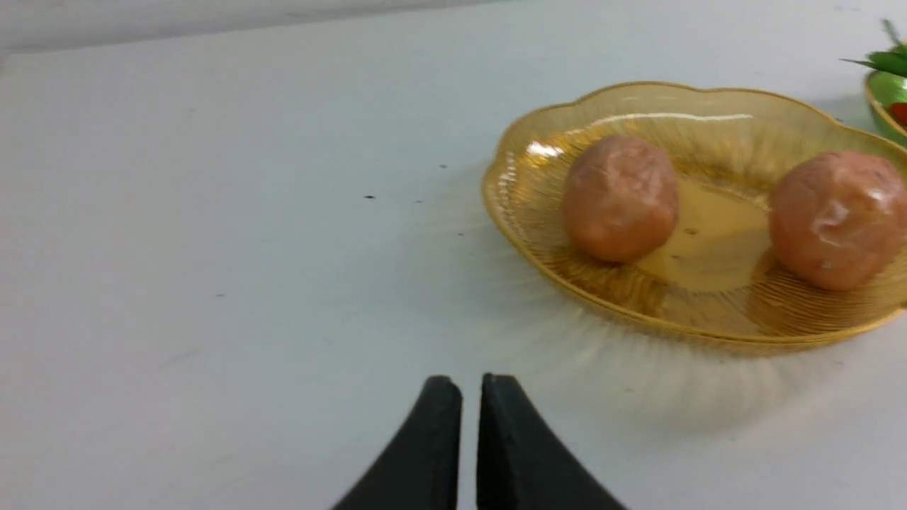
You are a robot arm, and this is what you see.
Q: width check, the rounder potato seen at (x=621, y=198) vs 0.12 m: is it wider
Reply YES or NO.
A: NO
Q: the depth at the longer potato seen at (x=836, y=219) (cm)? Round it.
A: Approximately 31 cm
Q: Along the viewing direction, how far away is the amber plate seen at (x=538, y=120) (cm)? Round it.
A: Approximately 44 cm
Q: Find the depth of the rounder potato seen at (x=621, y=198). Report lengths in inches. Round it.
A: Approximately 13 in
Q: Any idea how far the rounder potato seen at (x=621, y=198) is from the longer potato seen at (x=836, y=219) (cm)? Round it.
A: Approximately 10 cm
